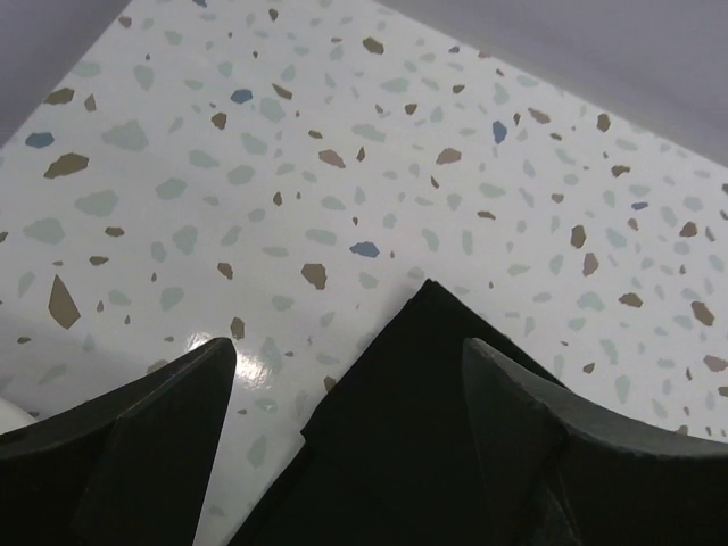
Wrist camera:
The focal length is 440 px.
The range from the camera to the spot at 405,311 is 11.4 inches.
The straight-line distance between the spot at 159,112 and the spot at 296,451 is 9.5 inches.
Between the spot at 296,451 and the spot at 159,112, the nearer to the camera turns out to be the spot at 296,451.
